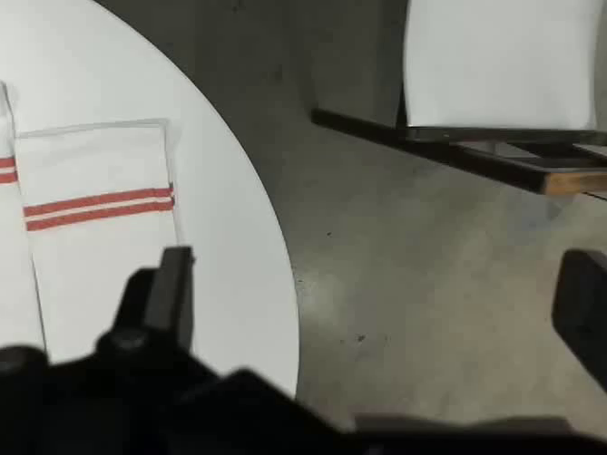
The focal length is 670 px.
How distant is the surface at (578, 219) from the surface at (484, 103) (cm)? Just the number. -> 91.8
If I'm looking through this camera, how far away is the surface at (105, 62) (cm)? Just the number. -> 60.1
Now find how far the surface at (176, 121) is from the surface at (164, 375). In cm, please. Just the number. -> 55.7
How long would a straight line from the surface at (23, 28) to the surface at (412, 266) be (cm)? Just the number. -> 139.8
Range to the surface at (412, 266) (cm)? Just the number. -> 182.7
